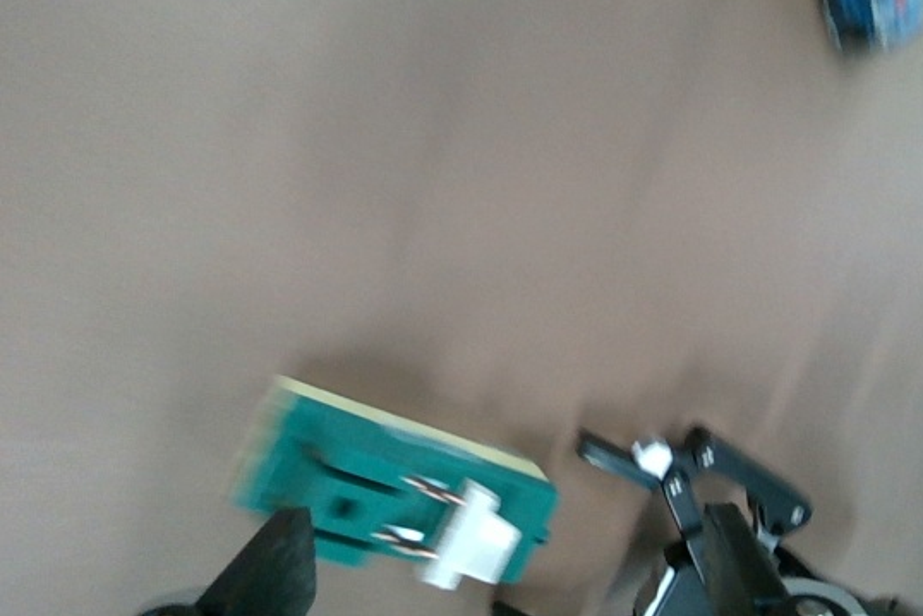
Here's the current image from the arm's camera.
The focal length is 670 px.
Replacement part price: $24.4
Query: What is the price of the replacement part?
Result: $24.4
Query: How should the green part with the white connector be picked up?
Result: Gently, by its green sides
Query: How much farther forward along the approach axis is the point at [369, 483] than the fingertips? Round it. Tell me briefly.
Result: Approx. 0.06 m.
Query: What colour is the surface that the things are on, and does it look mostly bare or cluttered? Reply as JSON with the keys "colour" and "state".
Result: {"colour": "greyish brown", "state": "mostly bare"}
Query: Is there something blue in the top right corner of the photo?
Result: Yes, partly in view
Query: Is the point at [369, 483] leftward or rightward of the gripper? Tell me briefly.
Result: Left, judging by the image.
